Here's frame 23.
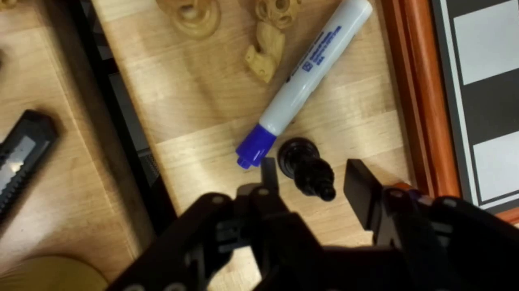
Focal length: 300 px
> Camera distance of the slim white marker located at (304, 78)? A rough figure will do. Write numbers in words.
One hundred seventy-five millimetres.
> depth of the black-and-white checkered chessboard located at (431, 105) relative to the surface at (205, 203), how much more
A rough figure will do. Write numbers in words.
Sixty-four millimetres.
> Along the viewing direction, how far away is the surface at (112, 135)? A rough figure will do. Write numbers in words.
Two hundred eleven millimetres.
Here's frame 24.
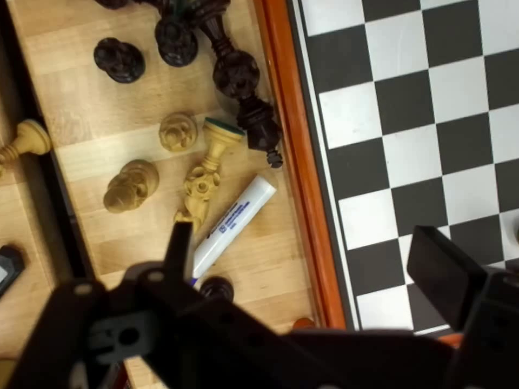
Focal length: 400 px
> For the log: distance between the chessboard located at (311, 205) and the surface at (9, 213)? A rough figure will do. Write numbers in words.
Two hundred twenty-seven millimetres.
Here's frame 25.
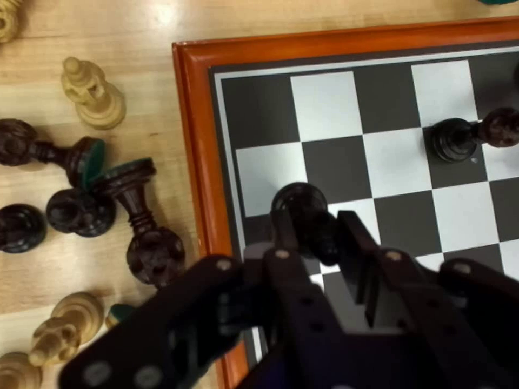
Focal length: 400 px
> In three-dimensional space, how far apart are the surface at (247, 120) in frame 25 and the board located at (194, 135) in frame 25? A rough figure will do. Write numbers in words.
Thirty-three millimetres.
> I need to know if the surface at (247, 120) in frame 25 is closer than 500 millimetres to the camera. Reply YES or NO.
YES.
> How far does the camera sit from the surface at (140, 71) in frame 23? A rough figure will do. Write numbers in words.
One hundred eighty-four millimetres.
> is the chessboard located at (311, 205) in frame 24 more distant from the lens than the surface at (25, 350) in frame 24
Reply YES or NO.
YES.
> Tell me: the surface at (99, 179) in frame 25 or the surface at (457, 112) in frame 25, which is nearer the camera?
The surface at (99, 179) in frame 25.
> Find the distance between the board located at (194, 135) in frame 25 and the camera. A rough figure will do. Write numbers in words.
Two hundred thirty-two millimetres.
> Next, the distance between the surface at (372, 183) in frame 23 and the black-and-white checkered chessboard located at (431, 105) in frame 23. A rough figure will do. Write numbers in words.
Eighty millimetres.
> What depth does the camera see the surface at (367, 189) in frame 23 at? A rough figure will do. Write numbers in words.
One hundred thirty-eight millimetres.
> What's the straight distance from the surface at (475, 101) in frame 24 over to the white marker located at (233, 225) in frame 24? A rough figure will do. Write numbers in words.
One hundred ninety-five millimetres.
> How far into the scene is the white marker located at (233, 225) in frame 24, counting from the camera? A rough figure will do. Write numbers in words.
Two hundred ninety-three millimetres.
